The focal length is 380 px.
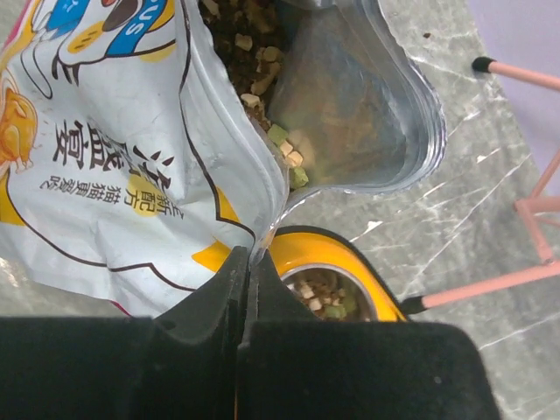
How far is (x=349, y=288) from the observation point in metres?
0.401

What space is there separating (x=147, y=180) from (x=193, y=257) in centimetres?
4.4

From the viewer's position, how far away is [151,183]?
155 mm

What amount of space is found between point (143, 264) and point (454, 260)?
0.441 meters

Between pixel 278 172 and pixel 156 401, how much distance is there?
97mm

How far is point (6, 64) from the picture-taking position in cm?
20.9

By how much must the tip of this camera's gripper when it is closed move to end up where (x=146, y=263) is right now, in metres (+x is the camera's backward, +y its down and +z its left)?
(-0.011, 0.005, 0.046)

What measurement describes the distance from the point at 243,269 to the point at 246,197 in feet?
0.099

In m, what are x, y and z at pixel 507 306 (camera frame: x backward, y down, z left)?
(-0.523, 0.131, -0.309)

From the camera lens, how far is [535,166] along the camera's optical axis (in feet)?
1.828

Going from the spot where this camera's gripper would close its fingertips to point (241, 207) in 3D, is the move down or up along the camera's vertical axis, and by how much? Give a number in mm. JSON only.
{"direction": "up", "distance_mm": 19}

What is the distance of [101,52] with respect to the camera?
161 mm

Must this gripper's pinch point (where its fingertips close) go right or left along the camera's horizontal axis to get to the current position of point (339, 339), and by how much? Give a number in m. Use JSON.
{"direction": "right", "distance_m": 0.016}

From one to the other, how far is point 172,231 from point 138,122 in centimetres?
4.7

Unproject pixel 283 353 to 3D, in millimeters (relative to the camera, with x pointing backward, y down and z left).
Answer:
(-31, 12, 0)

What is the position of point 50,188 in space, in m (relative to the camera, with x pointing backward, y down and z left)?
(-0.195, -0.011, 0.122)

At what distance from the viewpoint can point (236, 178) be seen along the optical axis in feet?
0.441

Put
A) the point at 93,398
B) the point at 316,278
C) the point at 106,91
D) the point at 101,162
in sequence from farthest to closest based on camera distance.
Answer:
the point at 316,278 → the point at 101,162 → the point at 106,91 → the point at 93,398

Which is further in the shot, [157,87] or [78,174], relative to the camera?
[78,174]

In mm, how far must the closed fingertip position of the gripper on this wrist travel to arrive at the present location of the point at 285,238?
257

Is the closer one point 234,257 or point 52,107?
point 234,257

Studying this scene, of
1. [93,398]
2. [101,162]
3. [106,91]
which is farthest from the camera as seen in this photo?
[101,162]

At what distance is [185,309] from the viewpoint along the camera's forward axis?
0.084 m

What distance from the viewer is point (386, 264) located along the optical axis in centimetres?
46.0

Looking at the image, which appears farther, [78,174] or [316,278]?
[316,278]

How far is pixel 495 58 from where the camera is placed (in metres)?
0.536

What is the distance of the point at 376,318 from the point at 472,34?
1.364 ft
